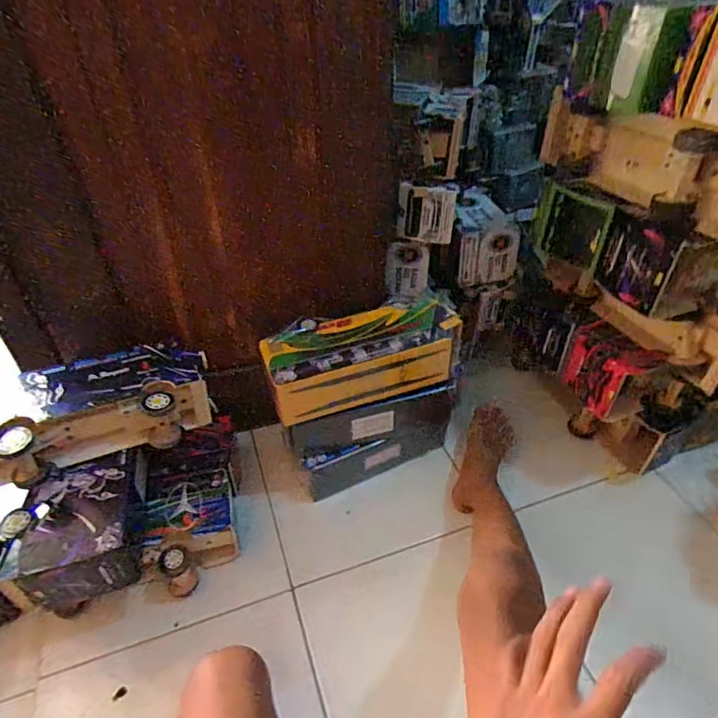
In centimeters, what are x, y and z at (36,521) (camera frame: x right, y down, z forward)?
(-48.4, 24.4, 73.0)

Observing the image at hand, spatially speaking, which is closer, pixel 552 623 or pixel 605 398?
pixel 552 623

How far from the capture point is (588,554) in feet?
3.416

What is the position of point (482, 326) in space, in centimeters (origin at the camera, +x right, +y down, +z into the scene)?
(28.9, -7.5, 113.6)

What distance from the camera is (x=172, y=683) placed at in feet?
2.420

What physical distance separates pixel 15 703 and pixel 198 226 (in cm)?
79.1

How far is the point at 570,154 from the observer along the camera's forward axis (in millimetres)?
907

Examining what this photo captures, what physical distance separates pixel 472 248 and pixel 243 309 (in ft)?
1.666

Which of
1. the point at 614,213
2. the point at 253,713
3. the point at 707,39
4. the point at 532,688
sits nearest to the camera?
the point at 532,688

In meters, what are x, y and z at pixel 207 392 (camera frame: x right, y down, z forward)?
(-0.269, 0.060, 0.864)

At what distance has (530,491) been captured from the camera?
43.15 inches

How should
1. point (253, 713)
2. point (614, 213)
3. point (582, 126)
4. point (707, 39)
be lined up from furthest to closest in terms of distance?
1. point (582, 126)
2. point (614, 213)
3. point (707, 39)
4. point (253, 713)

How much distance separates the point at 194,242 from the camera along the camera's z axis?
0.819 m

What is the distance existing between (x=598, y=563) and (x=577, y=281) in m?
0.602

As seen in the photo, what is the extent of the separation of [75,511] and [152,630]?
23.5 centimetres

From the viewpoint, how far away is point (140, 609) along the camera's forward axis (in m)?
0.790

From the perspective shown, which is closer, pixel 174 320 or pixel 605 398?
pixel 174 320

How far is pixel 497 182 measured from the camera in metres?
1.494

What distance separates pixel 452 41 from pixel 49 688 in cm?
159.5

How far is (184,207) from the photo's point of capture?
2.575 feet

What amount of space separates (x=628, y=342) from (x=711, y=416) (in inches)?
10.29

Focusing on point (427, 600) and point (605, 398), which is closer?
point (427, 600)

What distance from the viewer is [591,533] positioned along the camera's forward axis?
1.046m
